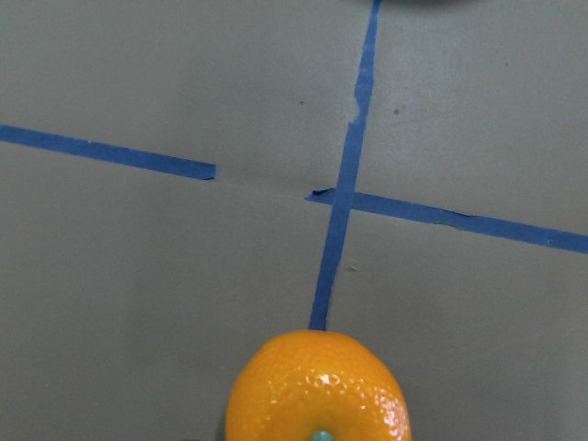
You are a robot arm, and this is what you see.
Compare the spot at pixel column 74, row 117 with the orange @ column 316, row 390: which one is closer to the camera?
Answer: The orange @ column 316, row 390.
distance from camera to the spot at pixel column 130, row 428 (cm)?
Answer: 20.9 cm.
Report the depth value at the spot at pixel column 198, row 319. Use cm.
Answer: 22.0 cm.
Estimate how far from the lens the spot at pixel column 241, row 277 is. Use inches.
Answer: 8.9 in.
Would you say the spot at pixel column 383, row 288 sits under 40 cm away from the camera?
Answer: Yes.
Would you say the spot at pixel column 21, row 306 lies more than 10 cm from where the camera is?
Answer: Yes.
